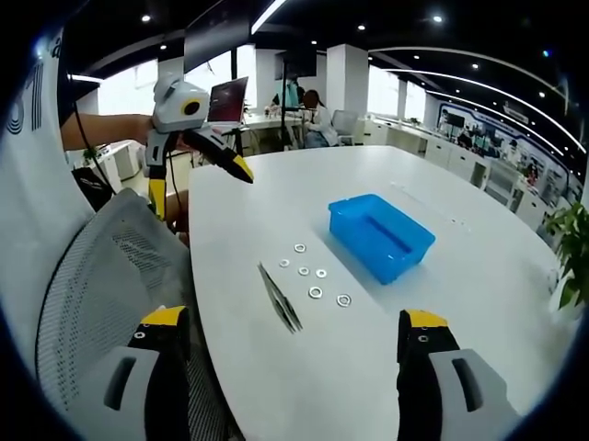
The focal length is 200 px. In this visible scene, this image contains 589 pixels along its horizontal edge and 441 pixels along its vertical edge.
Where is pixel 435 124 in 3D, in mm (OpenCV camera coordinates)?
(4842, -3479, 4786)

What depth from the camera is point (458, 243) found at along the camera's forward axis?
326 millimetres

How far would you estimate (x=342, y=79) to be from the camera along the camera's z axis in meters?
3.246

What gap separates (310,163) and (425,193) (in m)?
0.421

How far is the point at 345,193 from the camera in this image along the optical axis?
1.616ft

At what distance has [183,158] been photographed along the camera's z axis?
3.363 meters

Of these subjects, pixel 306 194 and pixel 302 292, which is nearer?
pixel 302 292

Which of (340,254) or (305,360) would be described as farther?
(340,254)

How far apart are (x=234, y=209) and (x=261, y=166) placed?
285mm

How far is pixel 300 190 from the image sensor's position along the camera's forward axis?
49.6 centimetres

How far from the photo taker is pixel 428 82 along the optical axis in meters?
3.817

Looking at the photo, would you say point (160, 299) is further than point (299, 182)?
No

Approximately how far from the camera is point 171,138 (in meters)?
0.214

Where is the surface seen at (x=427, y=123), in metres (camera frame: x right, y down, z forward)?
(4.378, -3.375, 4.744)

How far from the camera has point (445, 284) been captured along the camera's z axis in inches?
9.64

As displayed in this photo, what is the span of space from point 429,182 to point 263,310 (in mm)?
725

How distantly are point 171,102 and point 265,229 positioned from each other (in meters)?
0.270
